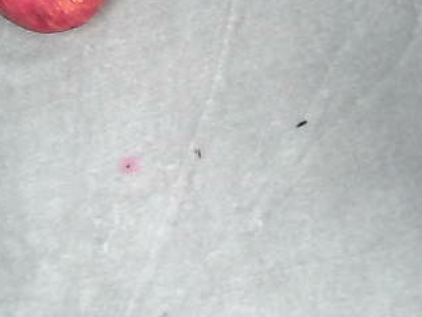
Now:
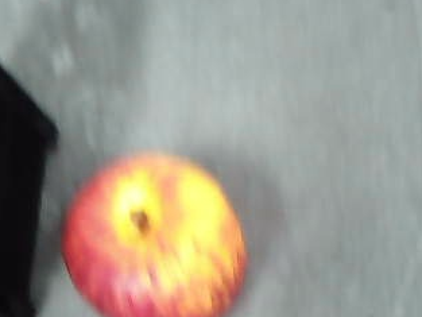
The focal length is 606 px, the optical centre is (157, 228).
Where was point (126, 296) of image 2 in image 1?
out of view
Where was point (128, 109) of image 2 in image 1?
out of view
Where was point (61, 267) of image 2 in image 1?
out of view
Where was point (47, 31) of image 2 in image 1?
out of view
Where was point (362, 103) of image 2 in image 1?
out of view
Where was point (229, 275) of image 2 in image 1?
out of view
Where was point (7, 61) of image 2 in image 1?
out of view
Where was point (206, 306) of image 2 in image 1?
out of view
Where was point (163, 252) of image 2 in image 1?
out of view
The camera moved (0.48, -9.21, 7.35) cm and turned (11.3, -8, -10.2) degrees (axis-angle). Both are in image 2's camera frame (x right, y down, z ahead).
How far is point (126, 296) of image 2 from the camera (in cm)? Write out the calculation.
Same point in image 1: out of view, so can't triangulate
Depth by eye ≈ 23.2 cm
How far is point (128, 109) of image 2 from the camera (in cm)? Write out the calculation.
Same point in image 1: out of view, so can't triangulate
Depth by eye ≈ 34.1 cm
